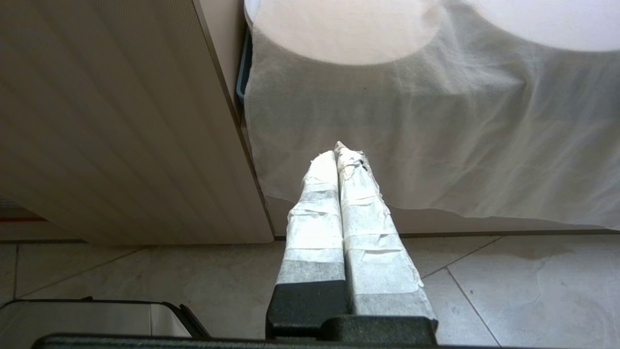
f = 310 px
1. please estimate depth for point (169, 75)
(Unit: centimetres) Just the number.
30.4
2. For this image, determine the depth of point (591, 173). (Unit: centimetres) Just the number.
47.5
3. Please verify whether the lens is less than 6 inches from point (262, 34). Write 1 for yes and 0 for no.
0
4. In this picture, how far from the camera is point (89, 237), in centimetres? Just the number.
65.5
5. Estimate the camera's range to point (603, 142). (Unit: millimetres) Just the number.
420
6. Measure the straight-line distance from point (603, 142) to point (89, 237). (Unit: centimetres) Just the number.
91.4
